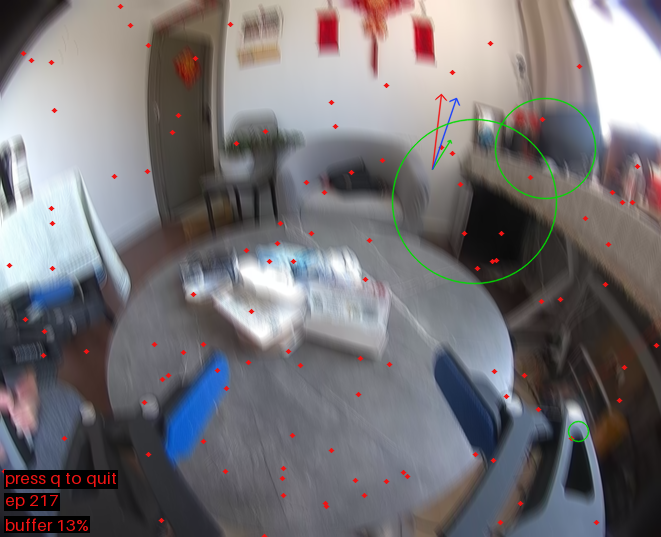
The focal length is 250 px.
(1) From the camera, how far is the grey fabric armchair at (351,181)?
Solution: Approx. 50.0 in.
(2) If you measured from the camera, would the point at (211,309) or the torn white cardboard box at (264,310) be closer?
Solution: The torn white cardboard box at (264,310).
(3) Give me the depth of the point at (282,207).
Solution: Approx. 45.6 in.
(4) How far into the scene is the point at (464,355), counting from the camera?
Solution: Approx. 8.5 in.
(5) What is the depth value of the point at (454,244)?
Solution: Approx. 59.9 in.
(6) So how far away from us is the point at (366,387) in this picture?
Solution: Approx. 7.5 in.
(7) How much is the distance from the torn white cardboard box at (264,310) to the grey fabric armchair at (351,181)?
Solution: Approx. 46.8 in.
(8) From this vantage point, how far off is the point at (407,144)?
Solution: Approx. 56.4 in.
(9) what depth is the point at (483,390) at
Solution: Approx. 2.8 in.
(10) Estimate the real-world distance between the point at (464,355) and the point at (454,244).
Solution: Approx. 59.3 in.
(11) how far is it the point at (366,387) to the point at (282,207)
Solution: Approx. 42.7 in.
